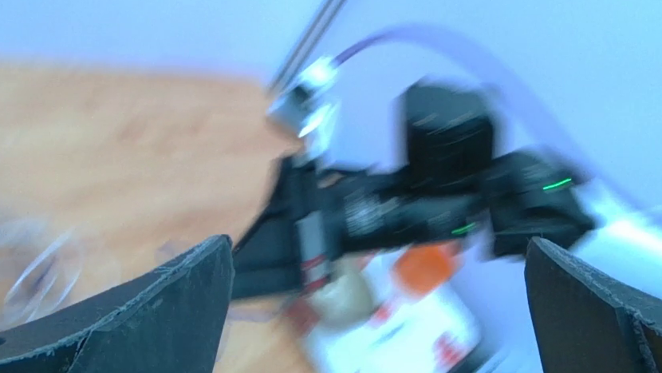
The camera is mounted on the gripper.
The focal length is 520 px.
Operator: Roughly how far is the point at (513, 286) from the point at (492, 39) in the actual scene?
(A) 9.8 in
(B) 30.3 in
(C) 53.1 in
(D) 17.3 in
Robot: D
Operator: How far from the camera would you say the point at (543, 146) is?
(A) 32.9 in
(B) 53.6 in
Robot: A
Operator: Relative to the camera, is the point at (492, 39) farther off than the point at (285, 311)?
(A) No
(B) Yes
Robot: B
